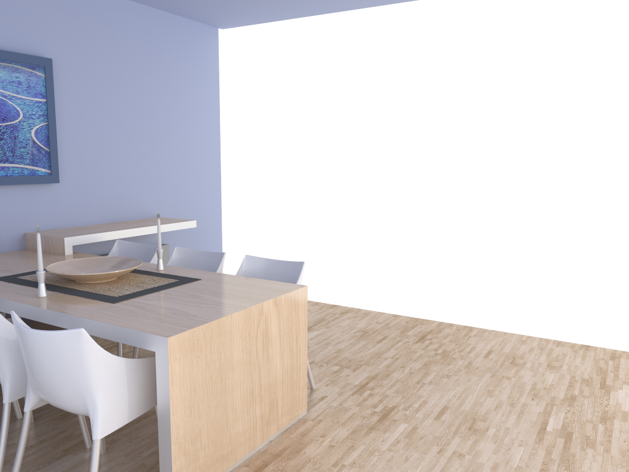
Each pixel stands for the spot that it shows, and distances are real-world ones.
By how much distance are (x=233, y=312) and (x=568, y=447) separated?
176 cm

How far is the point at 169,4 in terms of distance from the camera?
4.71 metres

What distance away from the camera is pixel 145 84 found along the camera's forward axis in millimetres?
4808

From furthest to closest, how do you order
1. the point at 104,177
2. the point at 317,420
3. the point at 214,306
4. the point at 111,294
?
the point at 104,177 > the point at 317,420 > the point at 111,294 > the point at 214,306

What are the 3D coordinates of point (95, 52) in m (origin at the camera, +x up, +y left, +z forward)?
(1.46, 1.75, 4.34)

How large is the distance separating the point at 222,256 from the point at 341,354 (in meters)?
1.14

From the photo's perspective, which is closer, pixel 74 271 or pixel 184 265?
pixel 74 271

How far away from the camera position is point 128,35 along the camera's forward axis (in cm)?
461

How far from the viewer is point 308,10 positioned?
4877mm

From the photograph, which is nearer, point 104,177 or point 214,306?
point 214,306

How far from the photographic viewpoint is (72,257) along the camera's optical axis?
12.0 feet

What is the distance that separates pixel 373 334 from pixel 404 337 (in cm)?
25

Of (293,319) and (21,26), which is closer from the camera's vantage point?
(293,319)

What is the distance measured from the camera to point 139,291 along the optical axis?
2729 mm

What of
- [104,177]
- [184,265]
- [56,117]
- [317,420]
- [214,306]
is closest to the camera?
[214,306]

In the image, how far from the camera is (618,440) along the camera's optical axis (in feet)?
8.92

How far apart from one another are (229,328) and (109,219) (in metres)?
2.67

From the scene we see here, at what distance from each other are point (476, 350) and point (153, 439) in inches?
93.9

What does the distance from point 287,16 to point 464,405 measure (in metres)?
3.76

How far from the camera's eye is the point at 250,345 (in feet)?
8.19

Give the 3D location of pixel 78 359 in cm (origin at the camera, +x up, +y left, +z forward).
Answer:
(-44, 84, 194)

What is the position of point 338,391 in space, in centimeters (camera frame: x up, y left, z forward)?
(-93, -14, 328)

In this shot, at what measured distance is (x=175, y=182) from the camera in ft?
17.1
